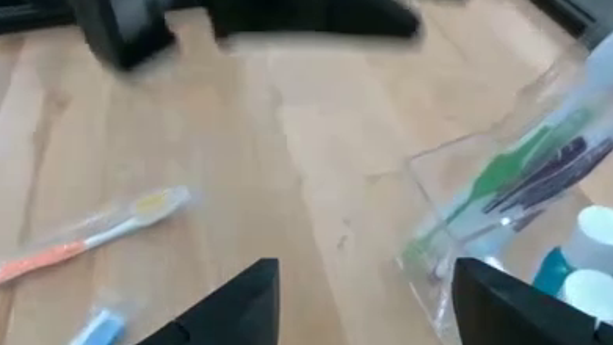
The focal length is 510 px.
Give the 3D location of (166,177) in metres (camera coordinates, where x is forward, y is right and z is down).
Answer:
(0.372, -0.102, 0.004)

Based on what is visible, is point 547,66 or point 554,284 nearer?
point 554,284

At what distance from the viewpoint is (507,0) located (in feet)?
1.803

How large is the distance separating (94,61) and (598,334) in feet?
1.674

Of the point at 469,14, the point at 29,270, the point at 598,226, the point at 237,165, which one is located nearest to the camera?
the point at 598,226

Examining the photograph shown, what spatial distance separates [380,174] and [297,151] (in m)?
0.067

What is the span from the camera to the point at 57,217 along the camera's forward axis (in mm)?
349

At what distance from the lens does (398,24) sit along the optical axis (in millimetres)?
173

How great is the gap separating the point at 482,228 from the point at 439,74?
9.03 inches

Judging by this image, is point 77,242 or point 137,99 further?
point 137,99

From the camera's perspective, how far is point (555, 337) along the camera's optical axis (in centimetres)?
6.8

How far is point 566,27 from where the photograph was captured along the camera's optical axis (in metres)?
0.498

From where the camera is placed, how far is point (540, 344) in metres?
0.070

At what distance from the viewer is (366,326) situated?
0.276m

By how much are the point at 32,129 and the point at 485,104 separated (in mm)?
376

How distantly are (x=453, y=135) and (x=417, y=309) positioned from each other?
0.528ft

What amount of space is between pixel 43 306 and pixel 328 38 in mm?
234

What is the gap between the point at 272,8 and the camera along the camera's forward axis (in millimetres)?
189

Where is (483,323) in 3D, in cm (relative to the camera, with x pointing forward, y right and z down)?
(8.9, 3.2, 2.7)

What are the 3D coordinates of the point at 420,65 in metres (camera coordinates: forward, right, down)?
(0.466, 0.106, -0.098)

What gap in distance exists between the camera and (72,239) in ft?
1.078

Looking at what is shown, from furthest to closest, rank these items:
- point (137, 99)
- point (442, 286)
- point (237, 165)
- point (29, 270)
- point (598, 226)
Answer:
point (137, 99) → point (237, 165) → point (29, 270) → point (442, 286) → point (598, 226)

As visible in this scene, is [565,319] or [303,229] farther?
[303,229]
